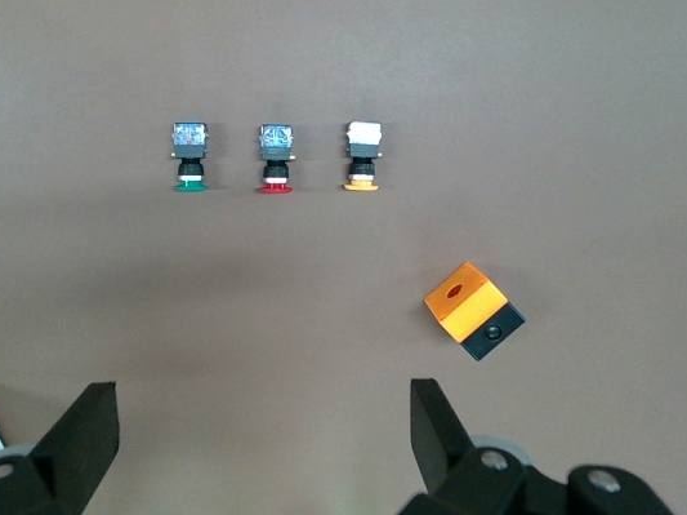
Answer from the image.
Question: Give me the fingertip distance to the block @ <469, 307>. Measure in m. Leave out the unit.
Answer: 0.431

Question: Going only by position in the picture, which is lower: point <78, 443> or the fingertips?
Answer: point <78, 443>

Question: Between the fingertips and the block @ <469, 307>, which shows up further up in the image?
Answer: the block @ <469, 307>

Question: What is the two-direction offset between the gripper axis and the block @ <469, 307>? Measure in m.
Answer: right 0.203, down 0.093

